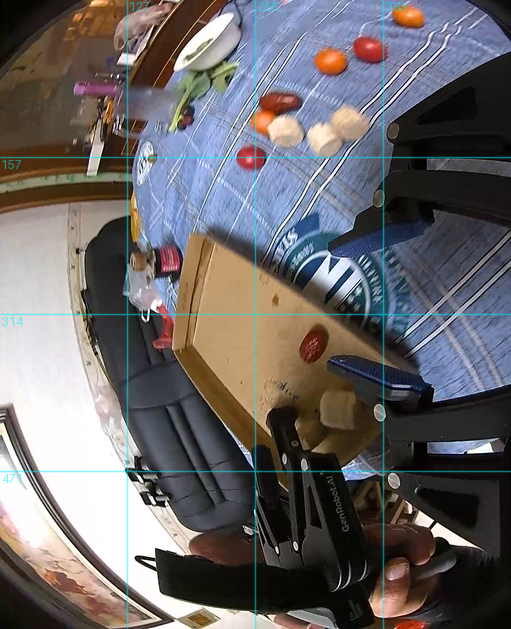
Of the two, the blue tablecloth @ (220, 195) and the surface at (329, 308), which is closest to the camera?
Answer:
The surface at (329, 308) is closer to the camera.
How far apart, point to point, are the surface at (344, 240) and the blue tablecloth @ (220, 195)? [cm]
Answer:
The distance is about 25.4 cm.
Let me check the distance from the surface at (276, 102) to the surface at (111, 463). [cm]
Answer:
I get 152.8 cm.
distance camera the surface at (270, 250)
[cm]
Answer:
Depth: 25.6 cm.
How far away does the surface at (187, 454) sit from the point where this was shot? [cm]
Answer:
Estimated at 96.3 cm.
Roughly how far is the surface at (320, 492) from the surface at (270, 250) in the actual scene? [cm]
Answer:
They're about 22.5 cm apart.
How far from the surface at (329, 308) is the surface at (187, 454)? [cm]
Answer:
It's about 112.7 cm.
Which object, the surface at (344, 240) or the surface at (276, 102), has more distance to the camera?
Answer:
I'd go with the surface at (276, 102).
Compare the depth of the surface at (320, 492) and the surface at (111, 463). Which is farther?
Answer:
The surface at (111, 463) is further.
